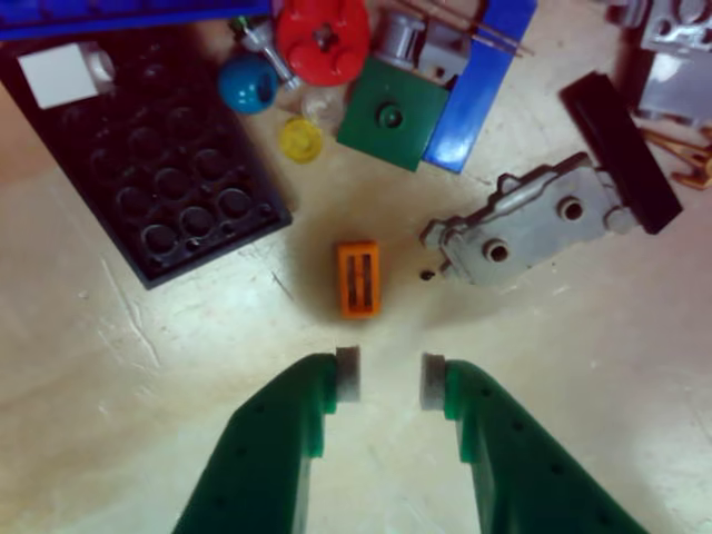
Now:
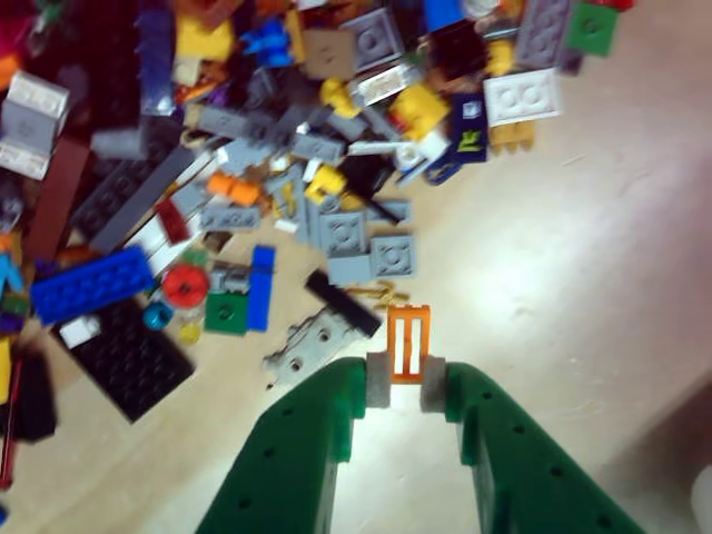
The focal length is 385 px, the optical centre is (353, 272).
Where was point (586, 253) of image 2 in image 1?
out of view
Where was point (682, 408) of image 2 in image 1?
out of view
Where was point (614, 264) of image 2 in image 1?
out of view
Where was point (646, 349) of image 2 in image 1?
out of view
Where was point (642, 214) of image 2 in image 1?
out of view
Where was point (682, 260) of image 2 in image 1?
out of view
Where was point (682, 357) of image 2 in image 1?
out of view
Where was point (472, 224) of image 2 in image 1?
out of view
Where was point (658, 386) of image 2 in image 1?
out of view
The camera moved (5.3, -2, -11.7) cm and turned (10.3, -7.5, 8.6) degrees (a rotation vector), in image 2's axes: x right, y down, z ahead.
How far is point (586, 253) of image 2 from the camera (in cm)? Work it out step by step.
Same point in image 1: out of view, so can't triangulate
Depth by eye ≈ 18.6 cm
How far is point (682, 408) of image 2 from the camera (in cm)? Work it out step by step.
Same point in image 1: out of view, so can't triangulate
Depth by eye ≈ 19.6 cm
